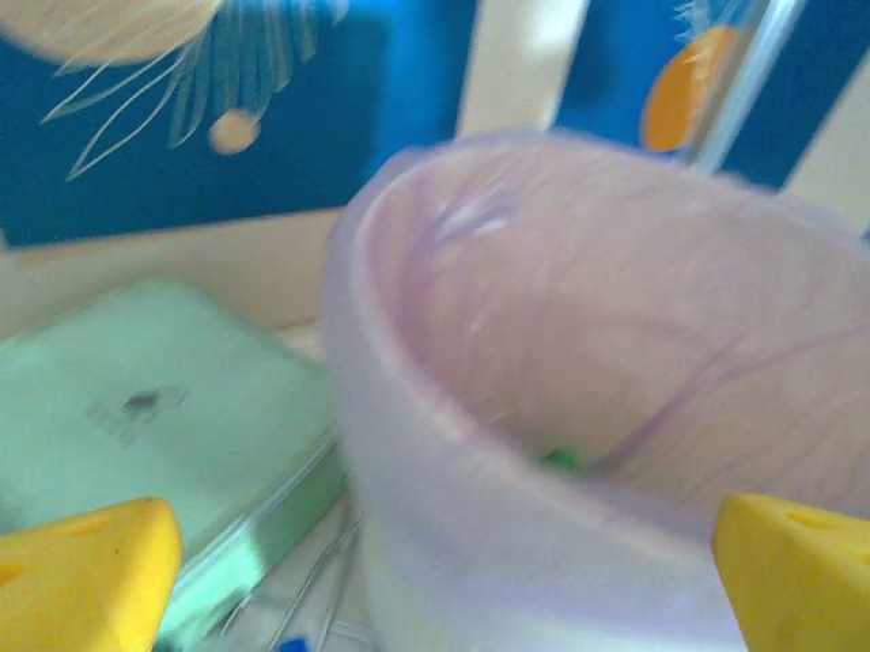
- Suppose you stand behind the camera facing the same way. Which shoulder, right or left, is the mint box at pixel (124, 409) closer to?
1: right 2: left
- 2
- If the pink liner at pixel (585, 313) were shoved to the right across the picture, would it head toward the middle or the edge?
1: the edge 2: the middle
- 1
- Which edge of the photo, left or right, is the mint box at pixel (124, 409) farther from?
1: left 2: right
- 2
